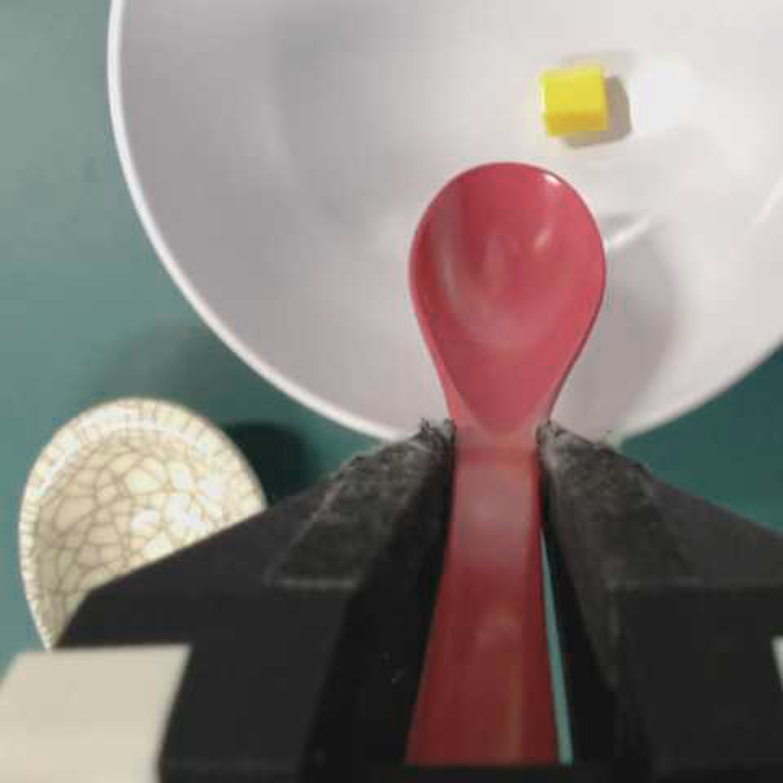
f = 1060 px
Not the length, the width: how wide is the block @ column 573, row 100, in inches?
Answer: 0.6 inches
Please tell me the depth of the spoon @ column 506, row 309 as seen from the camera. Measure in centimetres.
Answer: 19.8 centimetres
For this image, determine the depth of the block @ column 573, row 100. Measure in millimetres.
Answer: 237 millimetres
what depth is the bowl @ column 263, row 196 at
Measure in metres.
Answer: 0.228 metres
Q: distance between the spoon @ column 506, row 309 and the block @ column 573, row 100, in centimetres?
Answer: 6.5 centimetres
